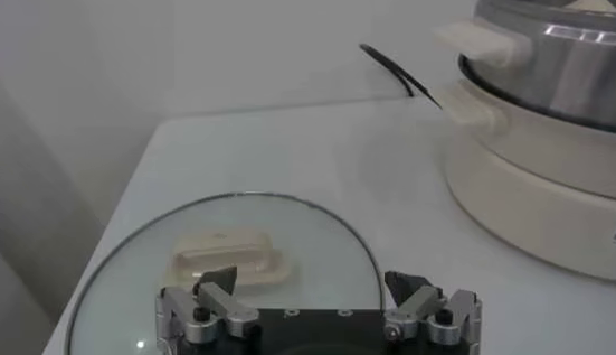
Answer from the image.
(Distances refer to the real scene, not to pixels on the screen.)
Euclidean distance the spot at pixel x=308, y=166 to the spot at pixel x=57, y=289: 73.3 centimetres
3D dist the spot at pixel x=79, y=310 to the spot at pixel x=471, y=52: 40.8 centimetres
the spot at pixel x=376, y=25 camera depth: 60.0 centimetres
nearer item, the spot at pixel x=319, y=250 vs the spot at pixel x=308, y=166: the spot at pixel x=319, y=250
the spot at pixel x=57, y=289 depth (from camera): 83.8 centimetres
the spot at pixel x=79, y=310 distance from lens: 32.1 centimetres
